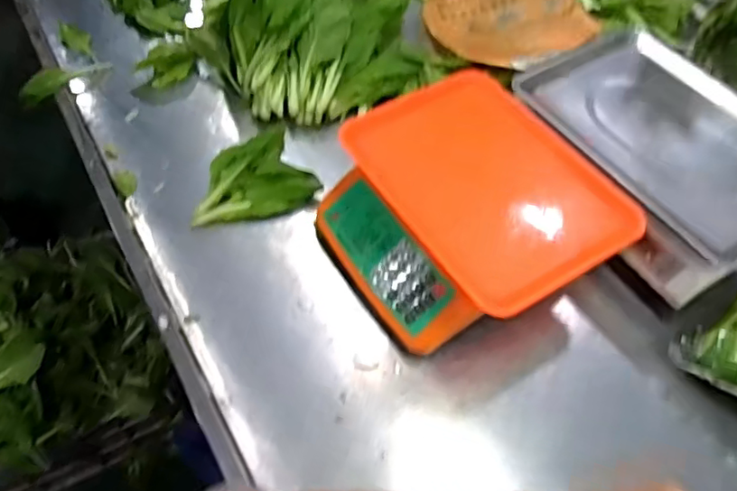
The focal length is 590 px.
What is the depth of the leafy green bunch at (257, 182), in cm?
81.6
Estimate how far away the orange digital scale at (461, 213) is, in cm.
72.6
